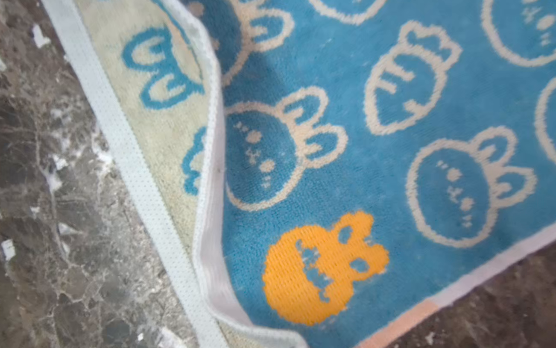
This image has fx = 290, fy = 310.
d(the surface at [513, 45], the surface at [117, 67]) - 0.207m
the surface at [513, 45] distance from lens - 0.151m
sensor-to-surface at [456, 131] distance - 0.145m
